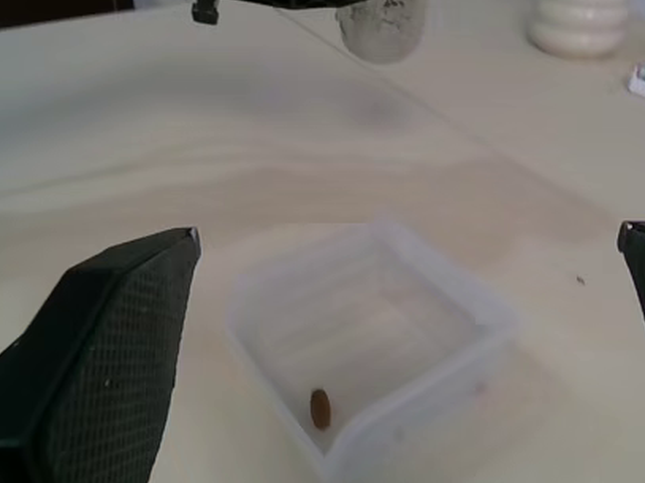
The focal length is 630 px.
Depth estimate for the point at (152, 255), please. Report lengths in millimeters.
Its depth is about 87 millimeters.
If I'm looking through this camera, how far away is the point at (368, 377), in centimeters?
I'd say 30.5 centimeters.
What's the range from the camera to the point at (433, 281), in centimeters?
I'd estimate 35.3 centimeters.
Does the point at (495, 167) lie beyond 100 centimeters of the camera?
no
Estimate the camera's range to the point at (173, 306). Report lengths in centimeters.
I'd say 9.5 centimeters.
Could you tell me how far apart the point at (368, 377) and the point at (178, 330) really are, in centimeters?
Roughly 21.9 centimeters in a straight line.
